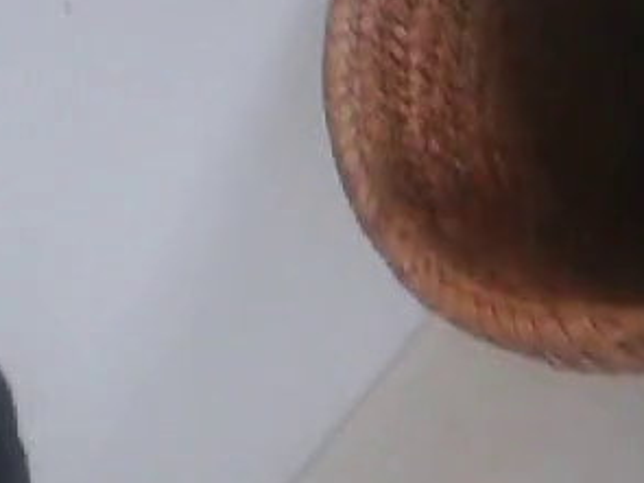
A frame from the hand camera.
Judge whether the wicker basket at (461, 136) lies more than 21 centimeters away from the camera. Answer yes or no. yes
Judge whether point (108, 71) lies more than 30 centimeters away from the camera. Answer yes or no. yes
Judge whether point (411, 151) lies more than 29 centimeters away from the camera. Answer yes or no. yes
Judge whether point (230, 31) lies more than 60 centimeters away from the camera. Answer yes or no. no
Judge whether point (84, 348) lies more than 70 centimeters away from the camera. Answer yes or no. no
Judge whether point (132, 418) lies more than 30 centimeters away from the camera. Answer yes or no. yes
